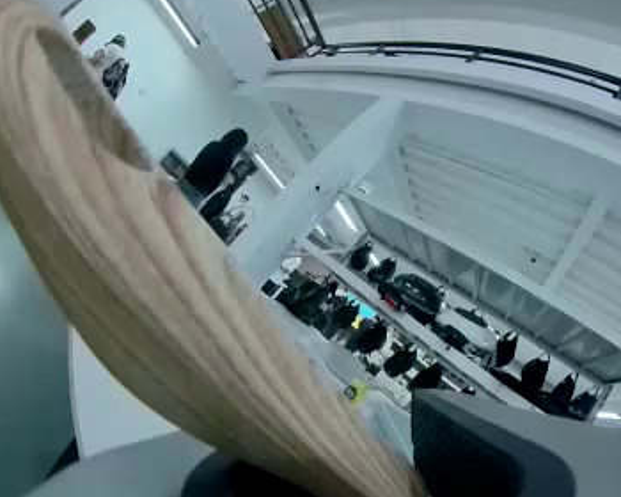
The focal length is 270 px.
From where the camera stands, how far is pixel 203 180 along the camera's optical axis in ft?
8.025

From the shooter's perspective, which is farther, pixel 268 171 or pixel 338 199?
pixel 268 171

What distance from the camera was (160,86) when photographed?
354.4 centimetres

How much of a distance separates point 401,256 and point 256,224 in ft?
3.488

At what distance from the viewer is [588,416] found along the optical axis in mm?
832

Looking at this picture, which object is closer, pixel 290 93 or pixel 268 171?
pixel 290 93

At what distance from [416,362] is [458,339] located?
75.2 cm

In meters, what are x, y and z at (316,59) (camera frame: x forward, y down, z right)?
(2.755, -2.142, -0.008)

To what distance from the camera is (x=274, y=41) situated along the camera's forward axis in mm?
3312

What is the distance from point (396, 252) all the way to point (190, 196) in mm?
1858

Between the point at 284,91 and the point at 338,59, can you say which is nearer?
the point at 338,59

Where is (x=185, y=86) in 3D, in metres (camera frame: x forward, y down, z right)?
(3.741, -2.442, -1.964)

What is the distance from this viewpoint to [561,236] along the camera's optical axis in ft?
5.460

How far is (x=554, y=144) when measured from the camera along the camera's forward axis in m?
1.048

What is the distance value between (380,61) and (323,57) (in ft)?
3.064

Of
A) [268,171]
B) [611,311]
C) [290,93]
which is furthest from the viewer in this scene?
[268,171]

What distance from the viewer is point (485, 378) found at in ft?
2.629

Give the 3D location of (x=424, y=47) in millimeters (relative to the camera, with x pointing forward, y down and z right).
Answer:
(2463, -2309, 1167)

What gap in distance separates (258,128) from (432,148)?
3.418 m

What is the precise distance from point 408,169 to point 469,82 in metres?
1.399

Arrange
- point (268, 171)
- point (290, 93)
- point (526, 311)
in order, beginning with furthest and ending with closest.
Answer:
point (268, 171) > point (290, 93) > point (526, 311)

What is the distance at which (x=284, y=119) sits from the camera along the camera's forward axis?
3.851 meters

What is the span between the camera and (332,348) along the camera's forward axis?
1.259 meters
